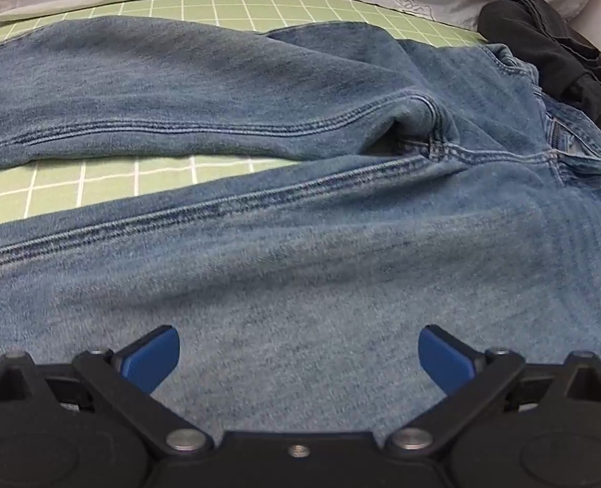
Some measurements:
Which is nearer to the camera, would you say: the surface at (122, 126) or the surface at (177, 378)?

the surface at (177, 378)

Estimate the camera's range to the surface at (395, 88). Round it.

~26 cm

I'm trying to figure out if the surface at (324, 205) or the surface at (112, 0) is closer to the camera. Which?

the surface at (324, 205)

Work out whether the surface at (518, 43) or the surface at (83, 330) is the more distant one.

the surface at (518, 43)

